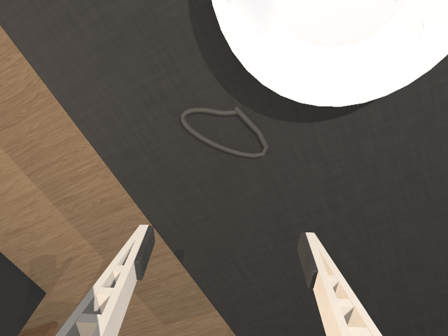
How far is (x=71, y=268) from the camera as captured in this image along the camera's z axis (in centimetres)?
150.7

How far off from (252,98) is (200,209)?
117mm

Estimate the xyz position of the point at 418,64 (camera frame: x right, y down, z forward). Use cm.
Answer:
(12.8, -6.8, 18.8)

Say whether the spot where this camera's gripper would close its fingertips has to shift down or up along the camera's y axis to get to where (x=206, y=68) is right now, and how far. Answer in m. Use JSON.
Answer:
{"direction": "up", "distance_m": 0.105}

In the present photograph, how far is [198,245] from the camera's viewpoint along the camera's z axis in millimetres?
296

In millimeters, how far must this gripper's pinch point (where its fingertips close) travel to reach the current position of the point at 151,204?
162

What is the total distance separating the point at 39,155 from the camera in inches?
47.06

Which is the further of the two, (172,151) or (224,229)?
(224,229)

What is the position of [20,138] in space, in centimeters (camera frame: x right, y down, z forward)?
(-82.7, -12.1, 116.2)

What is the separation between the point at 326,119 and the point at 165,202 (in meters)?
0.162

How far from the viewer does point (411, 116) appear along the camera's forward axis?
0.226 meters

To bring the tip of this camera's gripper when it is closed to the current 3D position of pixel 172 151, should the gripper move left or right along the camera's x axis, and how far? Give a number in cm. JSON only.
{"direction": "left", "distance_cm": 4.6}

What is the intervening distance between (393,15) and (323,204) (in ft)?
0.517

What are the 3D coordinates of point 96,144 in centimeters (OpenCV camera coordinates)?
(-11.0, -2.0, 24.6)

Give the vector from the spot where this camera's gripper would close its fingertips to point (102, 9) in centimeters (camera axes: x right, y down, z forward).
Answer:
(-8.5, -14.1, 6.9)

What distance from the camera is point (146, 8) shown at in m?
0.196

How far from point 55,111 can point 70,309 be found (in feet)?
3.960

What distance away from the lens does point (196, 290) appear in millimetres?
1553

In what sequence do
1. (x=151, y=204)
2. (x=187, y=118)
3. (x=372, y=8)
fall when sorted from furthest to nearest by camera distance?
(x=151, y=204), (x=187, y=118), (x=372, y=8)

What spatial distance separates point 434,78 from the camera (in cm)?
21.1

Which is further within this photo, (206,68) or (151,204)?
(151,204)

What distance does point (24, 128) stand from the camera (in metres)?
1.141

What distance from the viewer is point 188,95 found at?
8.81 inches

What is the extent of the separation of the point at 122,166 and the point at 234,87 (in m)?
0.121

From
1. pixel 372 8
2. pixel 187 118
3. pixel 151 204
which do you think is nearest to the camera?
pixel 372 8

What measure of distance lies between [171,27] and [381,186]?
219 mm
